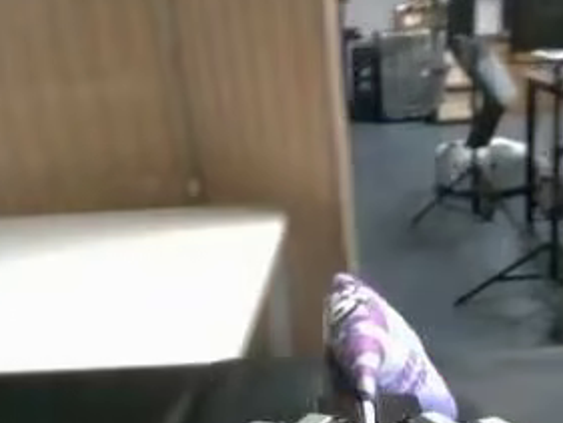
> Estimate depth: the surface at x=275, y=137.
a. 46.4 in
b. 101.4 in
a.
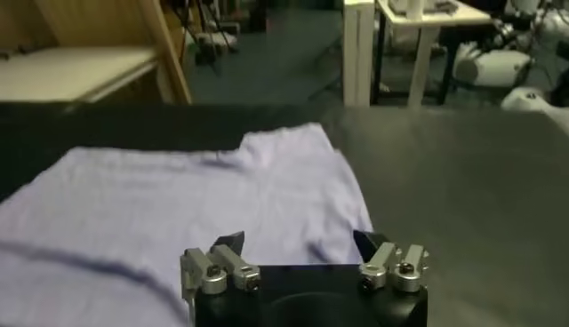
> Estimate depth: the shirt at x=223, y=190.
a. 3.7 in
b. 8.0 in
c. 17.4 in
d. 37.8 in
c.
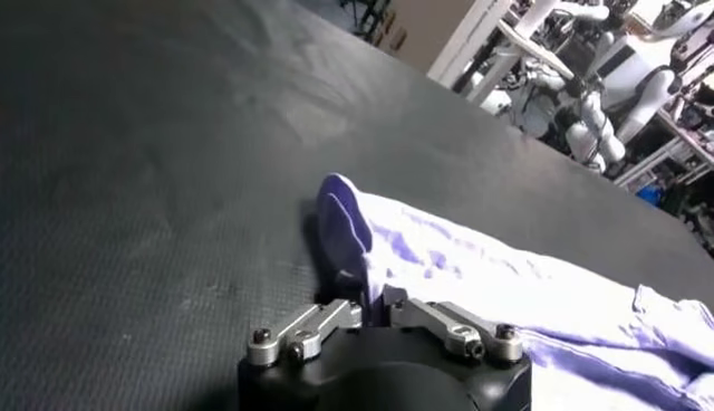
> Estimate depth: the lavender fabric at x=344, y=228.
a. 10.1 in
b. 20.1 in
a.
